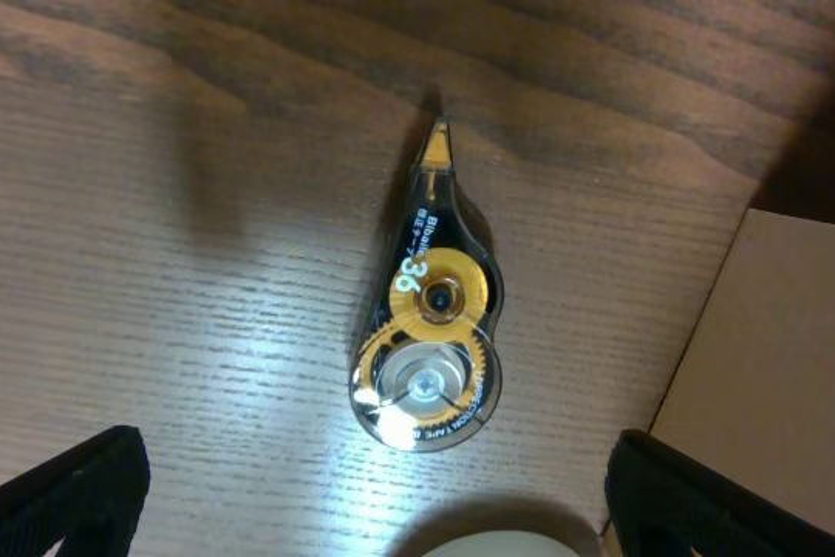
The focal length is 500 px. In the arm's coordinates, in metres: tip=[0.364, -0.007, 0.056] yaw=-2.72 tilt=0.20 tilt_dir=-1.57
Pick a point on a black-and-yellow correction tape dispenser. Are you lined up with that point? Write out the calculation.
Black-and-yellow correction tape dispenser: at (426, 373)
Where the gripper would land: (354, 331)
Offset right in the image ≈ 0.021 m
Offset up in the image ≈ -0.009 m
Image right, in the arm's axes = (cos(yaw), sin(yaw)) = (cos(-2.72), sin(-2.72)) = (-0.912, -0.409)
Image up, in the arm's axes = (-sin(yaw), cos(yaw)) = (0.409, -0.912)
Move = offset right × image right + offset up × image up = 0.021 × (-0.912, -0.409) + (-0.009) × (0.409, -0.912) = (-0.023, 0.000) m
Target = tip + move = (0.364, -0.007) + (-0.023, 0.000) = (0.341, -0.007) m
Distance to move = √((-0.023)² + 0.000²) = 0.023 m
Lined up (within 0.02 m)? 0.023 ≥ 0.02, so no
